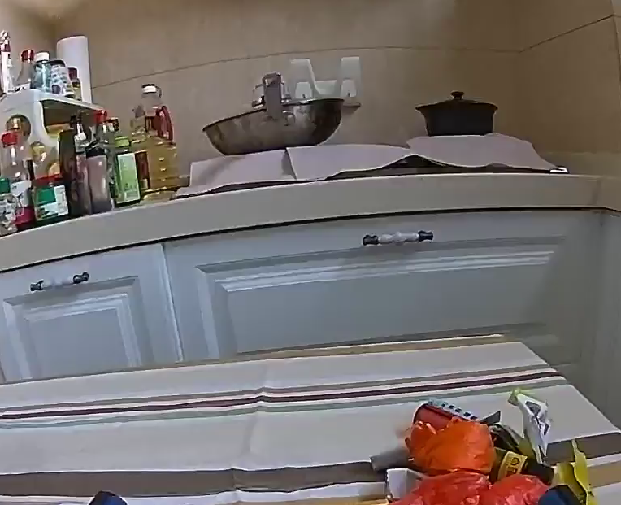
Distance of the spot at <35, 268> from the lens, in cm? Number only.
81.3
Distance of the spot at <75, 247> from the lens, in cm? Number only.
81.1
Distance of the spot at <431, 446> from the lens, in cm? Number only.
27.9
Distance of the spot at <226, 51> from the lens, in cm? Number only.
131.6
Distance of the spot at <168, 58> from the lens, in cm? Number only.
131.0
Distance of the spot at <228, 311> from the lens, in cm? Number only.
86.0
